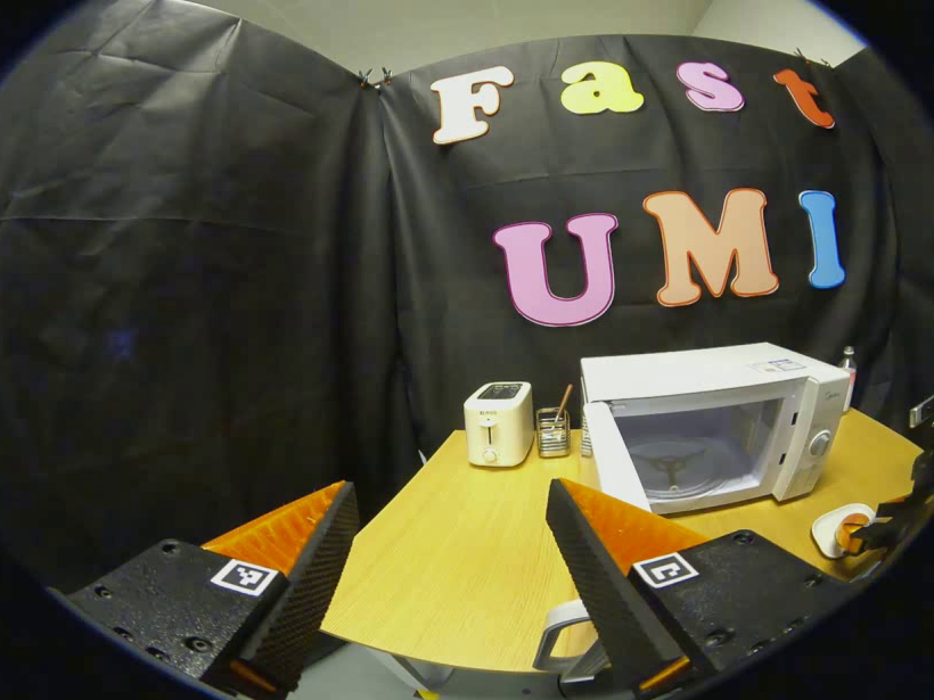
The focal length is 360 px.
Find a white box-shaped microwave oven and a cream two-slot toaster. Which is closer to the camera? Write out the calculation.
White box-shaped microwave oven: at (709, 422), depth ≈ 53.0 cm
Cream two-slot toaster: at (497, 408), depth ≈ 66.8 cm
Compare the depths: 53.0 < 66.8
Answer: white box-shaped microwave oven
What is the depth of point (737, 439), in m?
0.457
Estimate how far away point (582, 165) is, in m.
0.804
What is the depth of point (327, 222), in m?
0.736
